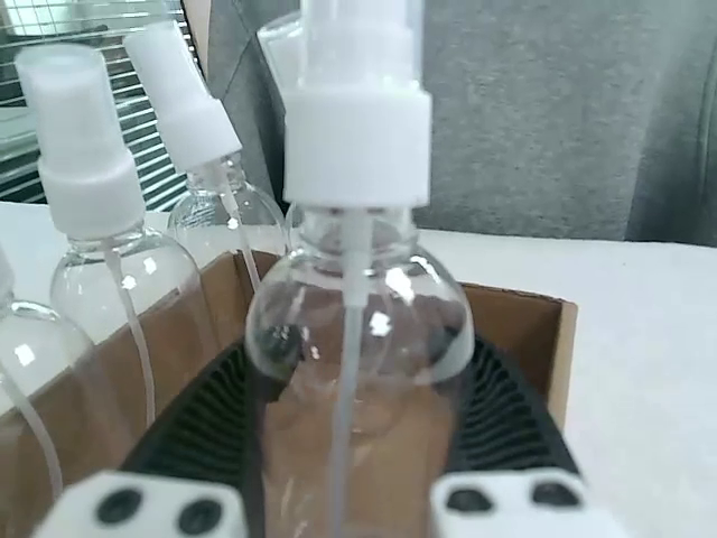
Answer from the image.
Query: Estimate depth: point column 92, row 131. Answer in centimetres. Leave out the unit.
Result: 12.3
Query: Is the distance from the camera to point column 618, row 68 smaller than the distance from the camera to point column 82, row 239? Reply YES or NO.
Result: NO
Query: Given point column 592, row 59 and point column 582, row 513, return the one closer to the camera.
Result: point column 582, row 513
